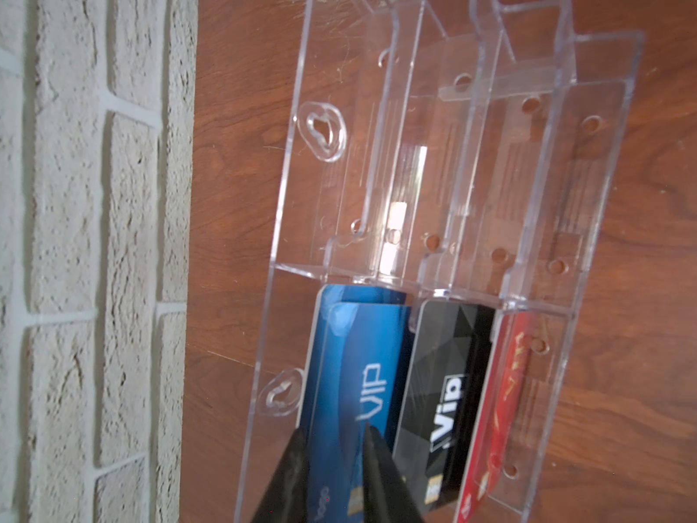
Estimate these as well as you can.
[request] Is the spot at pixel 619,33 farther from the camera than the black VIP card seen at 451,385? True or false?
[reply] true
